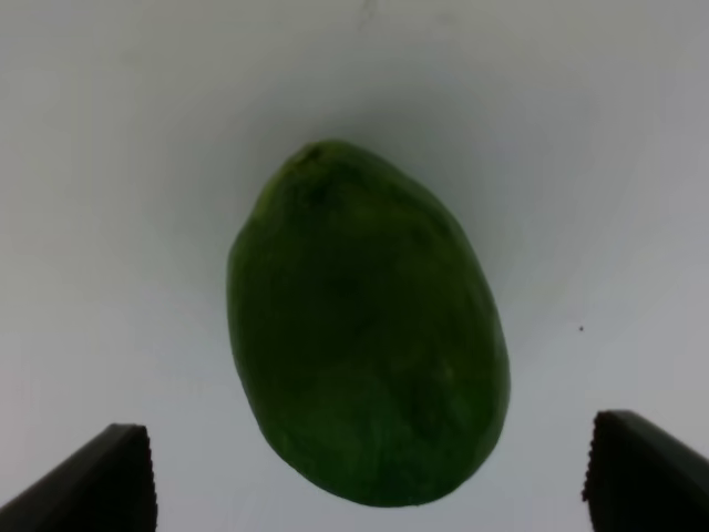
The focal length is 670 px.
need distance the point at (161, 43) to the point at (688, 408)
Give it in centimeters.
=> 18.2 cm
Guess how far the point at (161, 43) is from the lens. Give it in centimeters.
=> 16.4 cm
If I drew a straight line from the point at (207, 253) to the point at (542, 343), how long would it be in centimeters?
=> 10.0 cm
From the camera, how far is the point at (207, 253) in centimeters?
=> 18.5 cm
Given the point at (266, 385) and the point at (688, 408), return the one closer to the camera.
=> The point at (266, 385)
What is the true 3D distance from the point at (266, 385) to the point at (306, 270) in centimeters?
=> 2.5 cm
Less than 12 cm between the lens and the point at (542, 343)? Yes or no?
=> No
